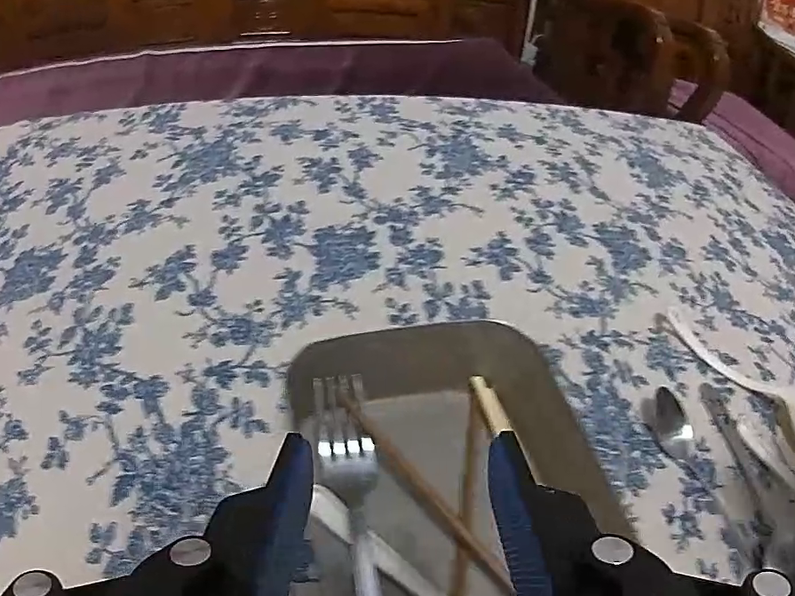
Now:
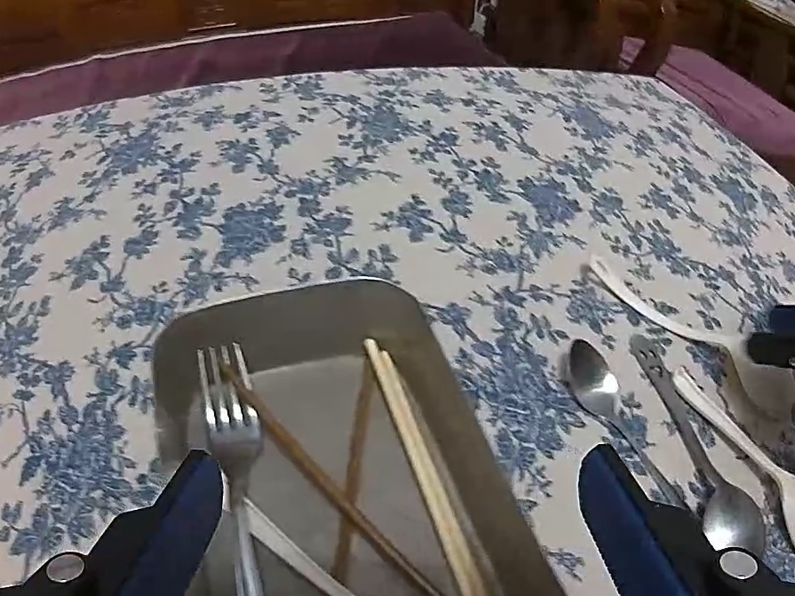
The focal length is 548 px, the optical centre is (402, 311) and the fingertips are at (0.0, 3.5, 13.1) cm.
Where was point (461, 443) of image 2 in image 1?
[577, 484]
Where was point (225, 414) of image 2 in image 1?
[342, 445]
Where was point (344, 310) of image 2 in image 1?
[462, 349]
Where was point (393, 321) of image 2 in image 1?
[507, 363]
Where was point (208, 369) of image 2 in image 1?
[325, 397]
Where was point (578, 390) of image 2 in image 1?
[661, 435]
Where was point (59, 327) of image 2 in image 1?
[144, 337]
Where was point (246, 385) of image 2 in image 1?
[363, 414]
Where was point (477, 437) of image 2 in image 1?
[598, 480]
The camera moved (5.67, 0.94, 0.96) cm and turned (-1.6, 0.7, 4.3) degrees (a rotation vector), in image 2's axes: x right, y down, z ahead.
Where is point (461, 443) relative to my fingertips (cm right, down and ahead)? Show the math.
Same point in image 1: (577, 484)
Lens distortion: too large to triangulate
Estimated depth ≈ 23.2 cm
Right of the camera ≈ 2.6 cm
Down from the camera ≈ 5.7 cm
Offset = (right, down, depth) - fingertips = (2.6, 5.7, 23.2) - (0.0, 3.5, 13.1) = (2.6, 2.2, 10.1) cm
Would closing now pinch that exact spot? no
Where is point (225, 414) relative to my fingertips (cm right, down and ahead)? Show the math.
Same point in image 1: (342, 445)
Lens distortion: small
Corrected for the turn = (342, 445) rotated by (1.6, -0.7, -4.3) degrees = (345, 433)
Shift in x = 345 - 225 = 120 px
Pixels from centre = 345 - 402 = -57 px
Depth = (focal length · move right - pixels from centre · move ahead) / shift = (548 · 5.67 - (-57) · 0.96) / 120 = (3107.16 - (-54.72)) / 120 = 3161.88 / 120 = 26.3 cm
Right of the camera ≈ -9.0 cm
Down from the camera ≈ 5.2 cm
Offset = (right, down, depth) - fingertips = (-9.0, 5.2, 26.3) - (0.0, 3.5, 13.1) = (-9.0, 1.7, 13.2) cm
Would closing now pinch that exact spot? no
